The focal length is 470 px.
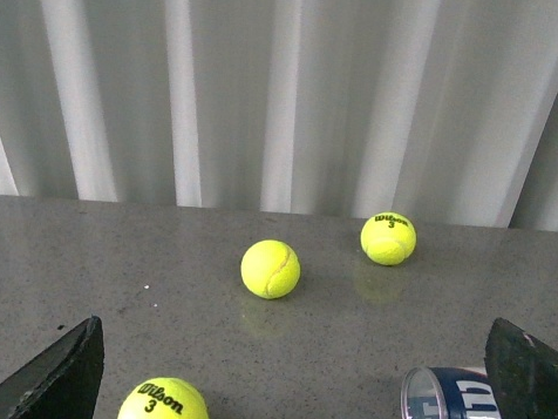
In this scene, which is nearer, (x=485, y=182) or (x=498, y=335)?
(x=498, y=335)

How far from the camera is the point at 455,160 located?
707mm

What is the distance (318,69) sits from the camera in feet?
2.030

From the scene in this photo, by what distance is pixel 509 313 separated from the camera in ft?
1.794

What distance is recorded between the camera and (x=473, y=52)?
2.071 feet

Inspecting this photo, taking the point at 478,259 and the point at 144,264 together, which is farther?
the point at 478,259

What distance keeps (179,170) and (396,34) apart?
34.4 cm

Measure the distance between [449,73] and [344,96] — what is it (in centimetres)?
13.9

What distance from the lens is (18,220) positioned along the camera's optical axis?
2.122ft

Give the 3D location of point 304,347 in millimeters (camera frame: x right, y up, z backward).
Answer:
(25, -140, -467)

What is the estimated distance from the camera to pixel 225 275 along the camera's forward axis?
567mm

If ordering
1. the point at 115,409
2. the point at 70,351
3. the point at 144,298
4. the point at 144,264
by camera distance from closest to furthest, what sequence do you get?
1. the point at 70,351
2. the point at 115,409
3. the point at 144,298
4. the point at 144,264

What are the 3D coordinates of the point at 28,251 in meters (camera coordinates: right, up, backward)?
(-0.321, -0.054, -0.576)

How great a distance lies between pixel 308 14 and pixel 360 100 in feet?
0.452

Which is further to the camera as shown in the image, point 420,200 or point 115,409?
point 420,200

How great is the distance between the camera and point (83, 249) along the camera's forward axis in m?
0.592

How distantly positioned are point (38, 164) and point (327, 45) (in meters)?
0.468

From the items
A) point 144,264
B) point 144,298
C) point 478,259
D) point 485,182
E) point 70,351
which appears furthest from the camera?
point 485,182

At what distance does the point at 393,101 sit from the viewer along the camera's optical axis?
64.3cm

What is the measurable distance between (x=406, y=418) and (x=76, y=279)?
38.5 cm

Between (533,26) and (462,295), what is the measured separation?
13.42 inches

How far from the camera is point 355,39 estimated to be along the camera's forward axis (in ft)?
2.023

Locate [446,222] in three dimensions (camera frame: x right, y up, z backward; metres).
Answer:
(0.261, -0.021, -0.753)
